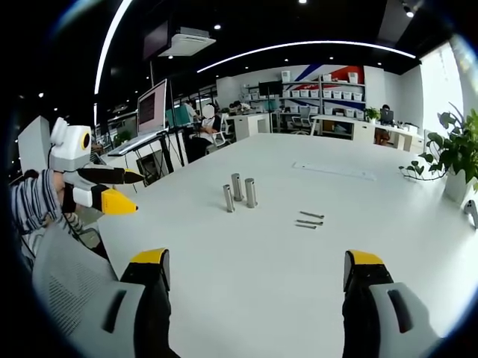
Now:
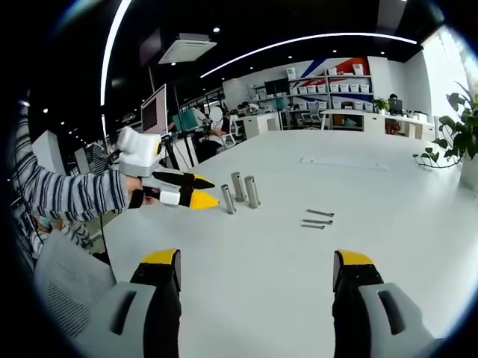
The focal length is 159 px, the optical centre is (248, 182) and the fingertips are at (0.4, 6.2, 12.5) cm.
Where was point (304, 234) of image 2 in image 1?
[298, 234]
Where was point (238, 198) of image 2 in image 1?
[236, 197]
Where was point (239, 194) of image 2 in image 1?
[237, 194]
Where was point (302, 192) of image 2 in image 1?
[295, 195]
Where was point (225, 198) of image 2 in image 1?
[226, 197]
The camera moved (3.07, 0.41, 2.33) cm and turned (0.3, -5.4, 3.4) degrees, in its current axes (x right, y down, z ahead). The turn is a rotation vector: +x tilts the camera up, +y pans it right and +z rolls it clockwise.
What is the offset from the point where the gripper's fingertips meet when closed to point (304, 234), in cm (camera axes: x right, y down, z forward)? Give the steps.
Same point in image 1: (298, 234)
Lens distortion: small
With the camera's turn undone = (298, 234) rotated by (-0.3, 5.4, -3.4) degrees = (318, 233)
Parallax in x = 318 - 304 = 14 px
Pixels from centre = 318 - 248 = 70 px
Depth = (focal length * move right - pixels from centre * move ahead) / parallax = (159 * 3.07 - 70 * 2.33) / 14 = (488.13 - 163.1) / 14 = 325.03 / 14 = 23.2 cm
Right of the camera: about 8.9 cm
Down from the camera: about 8.3 cm
From the fingertips = (right, down, depth) - fingertips = (8.9, 8.3, 23.2) - (0.4, 6.2, 12.5) = (8.5, 2.1, 10.7) cm
Between the fingers? no
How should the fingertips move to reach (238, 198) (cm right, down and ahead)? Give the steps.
Same point in image 1: (236, 197)
Lens distortion: small
With the camera's turn undone = (236, 197) rotated by (-0.3, 5.4, -3.4) degrees = (252, 198)
Parallax in x = 252 - 238 = 14 px
Pixels from centre = 252 - 248 = 4 px
Depth = (focal length * move right - pixels from centre * move ahead) / parallax = (159 * 3.07 - 4 * 2.33) / 14 = (488.13 - 9.32) / 14 = 478.81 / 14 = 34.2 cm
Right of the camera = (x - centre x) * depth / focal length = (238 - 248) * 34.2 / 159 = -2.2 cm
Down from the camera = (y - centre y) * depth / focal length = (198 - 182) * 34.2 / 159 = 3.4 cm
From the fingertips = (right, down, depth) - fingertips = (-2.2, 3.4, 34.2) - (0.4, 6.2, 12.5) = (-2.6, -2.8, 21.7) cm
Between the fingers? no
